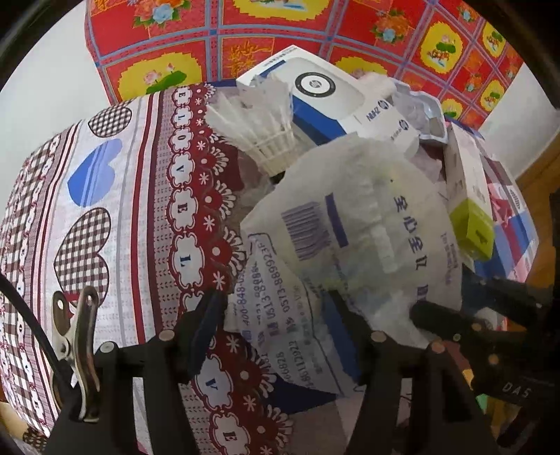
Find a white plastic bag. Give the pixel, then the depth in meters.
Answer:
[368,224], 0.100 meters

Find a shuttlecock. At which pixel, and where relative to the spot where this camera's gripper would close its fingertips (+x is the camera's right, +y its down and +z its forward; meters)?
(259, 130), offset (-0.007, -0.099, -0.015)

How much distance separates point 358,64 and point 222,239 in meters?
0.322

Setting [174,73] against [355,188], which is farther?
[174,73]

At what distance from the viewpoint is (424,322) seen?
0.331ft

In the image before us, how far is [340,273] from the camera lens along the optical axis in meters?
0.109

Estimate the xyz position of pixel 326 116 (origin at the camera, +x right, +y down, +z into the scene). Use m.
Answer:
(0.040, -0.088, 0.134)

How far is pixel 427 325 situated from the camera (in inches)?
3.89

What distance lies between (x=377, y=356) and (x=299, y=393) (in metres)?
0.069

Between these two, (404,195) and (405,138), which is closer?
(404,195)

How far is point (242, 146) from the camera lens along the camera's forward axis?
0.126 metres

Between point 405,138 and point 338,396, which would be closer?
point 338,396

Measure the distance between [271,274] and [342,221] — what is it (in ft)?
0.144

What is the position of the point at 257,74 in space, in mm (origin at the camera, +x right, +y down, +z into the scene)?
(-12, -137, 141)

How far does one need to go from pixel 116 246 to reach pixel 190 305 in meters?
0.074

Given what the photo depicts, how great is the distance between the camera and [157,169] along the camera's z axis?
0.157 m

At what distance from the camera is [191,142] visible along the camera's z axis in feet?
0.560

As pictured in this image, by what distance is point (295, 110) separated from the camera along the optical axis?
0.445 feet

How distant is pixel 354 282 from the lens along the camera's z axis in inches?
4.35
